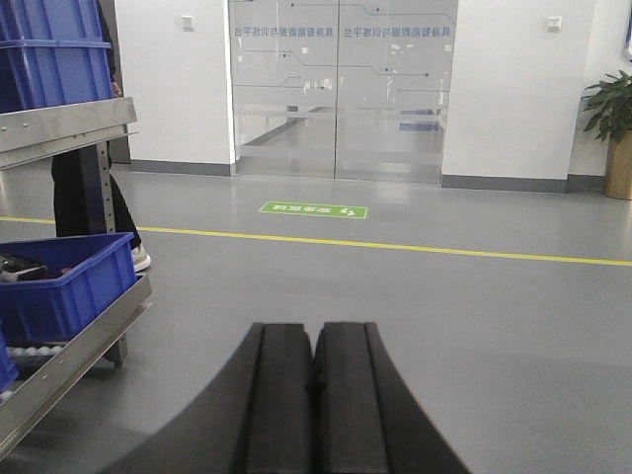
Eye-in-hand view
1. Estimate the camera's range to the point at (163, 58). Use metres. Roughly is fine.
4.06 m
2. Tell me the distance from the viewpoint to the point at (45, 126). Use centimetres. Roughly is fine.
106 cm
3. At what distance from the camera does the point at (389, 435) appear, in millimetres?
80 mm
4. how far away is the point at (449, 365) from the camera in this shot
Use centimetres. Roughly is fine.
165 cm
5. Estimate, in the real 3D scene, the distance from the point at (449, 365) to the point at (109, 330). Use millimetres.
1084 mm
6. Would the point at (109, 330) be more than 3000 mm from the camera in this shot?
no
